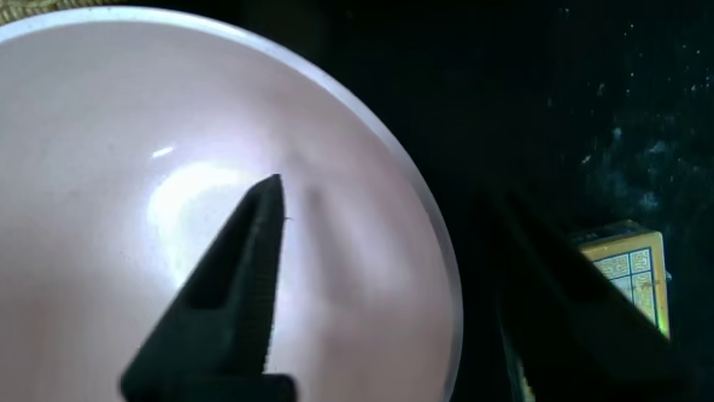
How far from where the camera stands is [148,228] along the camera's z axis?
6.01 inches

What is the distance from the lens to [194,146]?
0.473 feet

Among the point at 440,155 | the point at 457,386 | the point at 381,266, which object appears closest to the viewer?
the point at 381,266

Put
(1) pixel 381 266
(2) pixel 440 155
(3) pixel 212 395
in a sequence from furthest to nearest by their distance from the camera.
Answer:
(2) pixel 440 155 → (1) pixel 381 266 → (3) pixel 212 395

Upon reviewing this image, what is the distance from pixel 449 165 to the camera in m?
0.158

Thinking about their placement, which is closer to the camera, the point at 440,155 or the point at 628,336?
the point at 628,336

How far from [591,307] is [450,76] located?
100 millimetres

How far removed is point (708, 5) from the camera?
0.488 ft

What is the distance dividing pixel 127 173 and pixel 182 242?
3.4cm

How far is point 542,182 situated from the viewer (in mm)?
161

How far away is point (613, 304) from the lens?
80mm

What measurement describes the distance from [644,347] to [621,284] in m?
0.098

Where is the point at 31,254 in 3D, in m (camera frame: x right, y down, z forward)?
(-0.113, 0.019, 0.131)

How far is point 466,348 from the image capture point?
17.8cm

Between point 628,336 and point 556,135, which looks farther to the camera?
point 556,135

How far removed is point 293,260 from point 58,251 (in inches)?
3.39

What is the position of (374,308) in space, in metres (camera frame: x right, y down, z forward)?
(0.006, 0.039, 0.143)

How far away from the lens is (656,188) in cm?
16.4

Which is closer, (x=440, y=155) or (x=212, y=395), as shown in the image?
(x=212, y=395)

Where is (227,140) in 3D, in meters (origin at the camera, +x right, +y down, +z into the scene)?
(-0.048, -0.022, 0.143)

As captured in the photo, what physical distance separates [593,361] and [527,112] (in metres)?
0.108

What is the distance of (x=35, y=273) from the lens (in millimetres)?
134

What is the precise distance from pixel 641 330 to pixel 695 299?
0.458 feet
